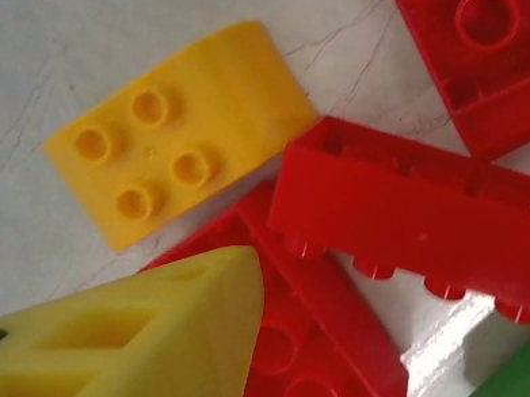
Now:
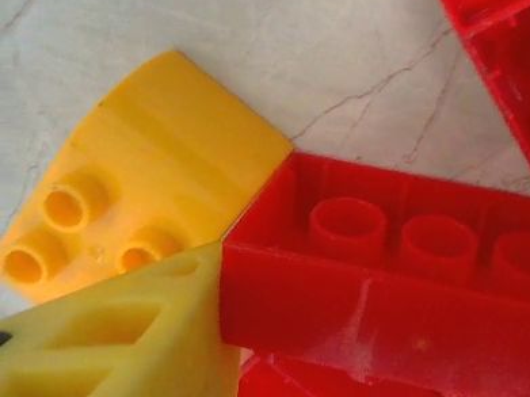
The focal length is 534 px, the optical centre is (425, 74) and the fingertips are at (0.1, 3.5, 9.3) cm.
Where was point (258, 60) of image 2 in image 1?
[240, 8]
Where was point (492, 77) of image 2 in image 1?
[408, 14]
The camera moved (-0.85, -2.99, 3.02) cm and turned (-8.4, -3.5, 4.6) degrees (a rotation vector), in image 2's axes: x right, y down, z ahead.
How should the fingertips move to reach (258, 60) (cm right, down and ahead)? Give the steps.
Match in image 1: (240, 8)
Lens distortion: small
With the camera's turn undone = (240, 8) rotated by (8.4, 3.5, -4.6) degrees = (264, -57)
Disparity in y = -57 - 60 = -117 px
Pixels from centre = -57 - 74 = -131 px
Depth = (focal length * move down - pixels from centre * move ahead) / disparity = (534 * (-2.99) - (-131) * 3.02) / (-117) = (-1596.66 - (-395.62)) / (-117) = -1201.04 / (-117) = 10.3 cm
Right of the camera = (x - centre x) * depth / focal length = (258 - 425) * 10.3 / 534 = -3.2 cm
Down from the camera = (y - centre y) * depth / focal length = (60 - 74) * 10.3 / 534 = -0.3 cm
From the fingertips = (right, down, depth) - fingertips = (-3.2, -0.3, 10.3) - (0.1, 3.5, 9.3) = (-3.3, -3.8, 1.0) cm
If I closed now, would that point be between the fingertips? no
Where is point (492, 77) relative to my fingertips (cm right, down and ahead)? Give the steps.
Match in image 1: (408, 14)
Lens distortion: small
With the camera's turn undone = (408, 14) rotated by (8.4, 3.5, -4.6) degrees = (433, -67)
Disparity in y = -67 - 77 = -144 px
Pixels from centre = -67 - 74 = -141 px
Depth = (focal length * move down - pixels from centre * move ahead) / disparity = (534 * (-2.99) - (-141) * 3.02) / (-144) = (-1596.66 - (-425.82)) / (-144) = -1170.84 / (-144) = 8.1 cm
Right of the camera = (x - centre x) * depth / focal length = (492 - 425) * 8.1 / 534 = 1.0 cm
Down from the camera = (y - centre y) * depth / focal length = (77 - 74) * 8.1 / 534 = 0.0 cm
From the fingertips = (right, down, depth) - fingertips = (1.0, 0.0, 8.1) - (0.1, 3.5, 9.3) = (0.9, -3.5, -1.2) cm
If I closed now, would that point be between the fingertips? no
